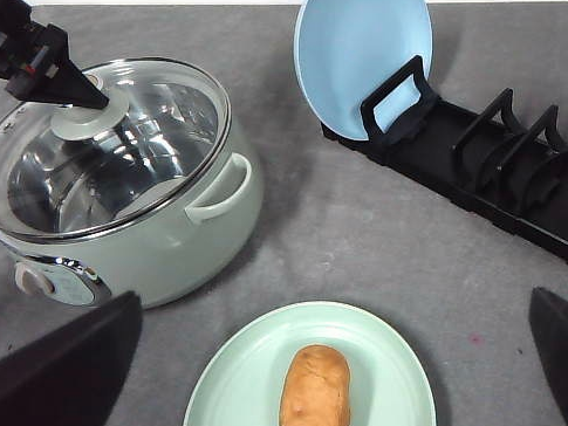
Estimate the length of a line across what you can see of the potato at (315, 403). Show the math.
Physical size ≈ 5.0 cm
Edges: (281, 403), (348, 403)
Size in pixels = 348 − 281 = 67 px
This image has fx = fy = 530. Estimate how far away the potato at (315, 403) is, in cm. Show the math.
Distance = focal length × physical size ÷ size in pixels = 530 × 5.0 ÷ 67 = 39.6 cm
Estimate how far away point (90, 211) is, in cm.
56.7
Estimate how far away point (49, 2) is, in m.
1.025
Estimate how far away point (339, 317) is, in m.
0.475
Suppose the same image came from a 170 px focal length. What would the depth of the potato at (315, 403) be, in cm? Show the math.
Distance = focal length × physical size ÷ size in pixels = 170 × 5.0 ÷ 67 = 12.7 cm
